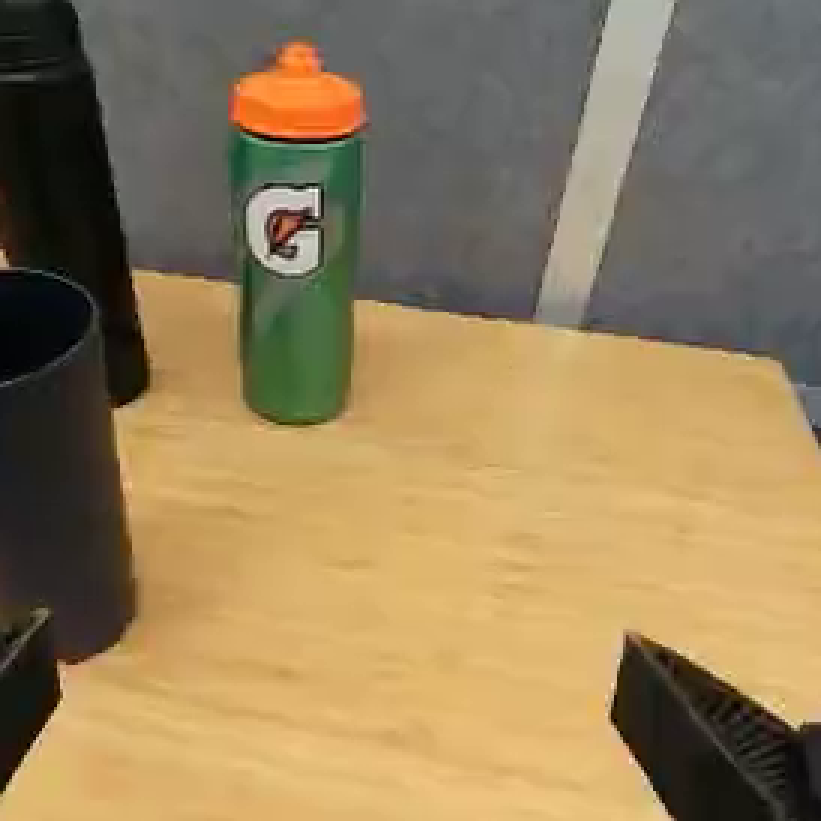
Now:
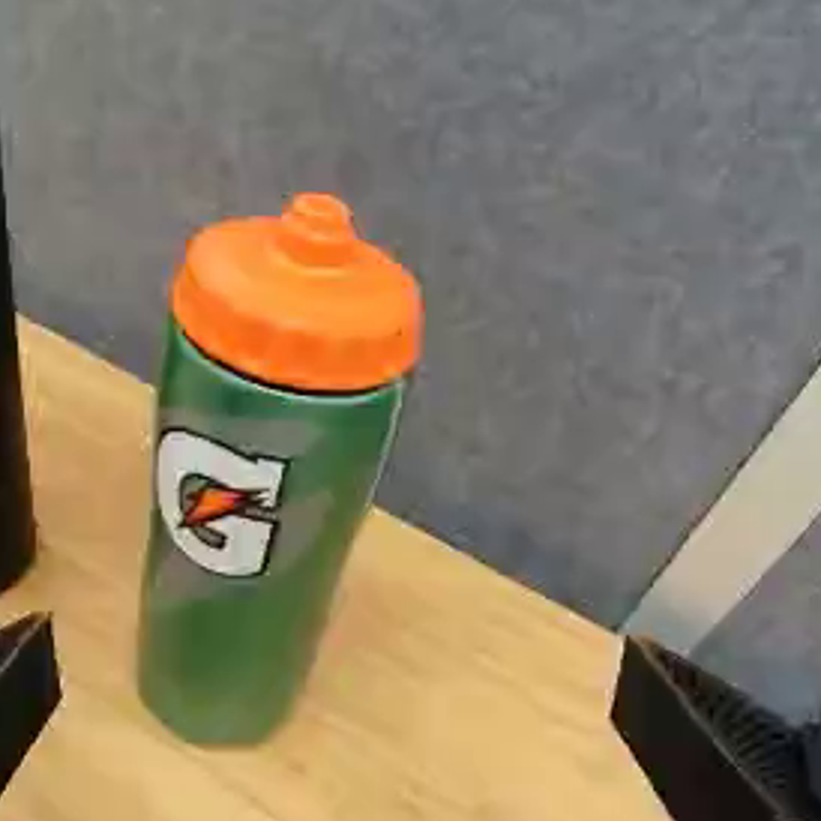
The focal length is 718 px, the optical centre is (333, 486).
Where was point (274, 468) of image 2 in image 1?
[313, 191]
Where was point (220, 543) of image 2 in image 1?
[293, 253]
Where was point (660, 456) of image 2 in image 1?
[517, 191]
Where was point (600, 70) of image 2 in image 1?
out of view
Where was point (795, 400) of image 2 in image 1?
[581, 120]
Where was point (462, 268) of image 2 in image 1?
hidden
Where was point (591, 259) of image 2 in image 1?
[435, 71]
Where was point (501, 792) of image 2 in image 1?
[483, 404]
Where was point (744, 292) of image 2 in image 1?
[530, 61]
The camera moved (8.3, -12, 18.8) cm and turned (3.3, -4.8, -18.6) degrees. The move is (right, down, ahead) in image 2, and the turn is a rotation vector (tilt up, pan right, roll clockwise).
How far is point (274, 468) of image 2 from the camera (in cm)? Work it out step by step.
In image 1: (313, 191)
Lens distortion: small
Without the rotation = (313, 191) rotated by (-3.3, 4.8, 18.6) degrees = (459, 254)
Shift in y = 254 - 468 = -214 px
Pixels from centre = 254 - 486 = -232 px
Depth = (focal length · move down - pixels from centre · move ahead) / shift = (718 · (-12) - (-232) · 18.8) / (-214) = (-8616 - (-4361.6)) / (-214) = -4254.4 / (-214) = 19.9 cm
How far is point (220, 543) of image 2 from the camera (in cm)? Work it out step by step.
In image 1: (293, 253)
Lens distortion: small
Without the rotation = (293, 253) rotated by (-3.3, 4.8, 18.6) degrees = (421, 306)
Shift in y = 306 - 543 = -237 px
Pixels from centre = 306 - 486 = -180 px
Depth = (focal length · move down - pixels from centre · move ahead) / shift = (718 · (-12) - (-180) · 18.8) / (-237) = (-8616 - (-3384)) / (-237) = -5232 / (-237) = 22.1 cm
